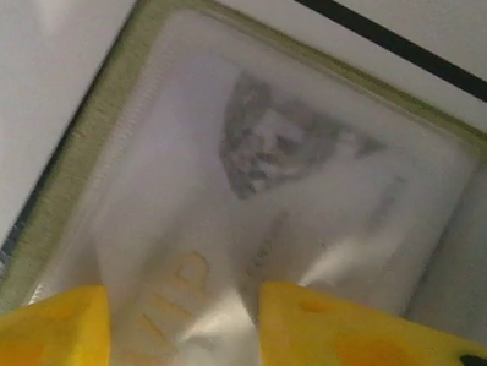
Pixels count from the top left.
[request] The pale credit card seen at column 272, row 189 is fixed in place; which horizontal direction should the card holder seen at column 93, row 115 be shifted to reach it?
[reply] right
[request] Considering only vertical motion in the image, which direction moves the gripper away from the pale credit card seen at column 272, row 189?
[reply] down
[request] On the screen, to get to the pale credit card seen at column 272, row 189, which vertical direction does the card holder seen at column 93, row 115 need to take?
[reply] down
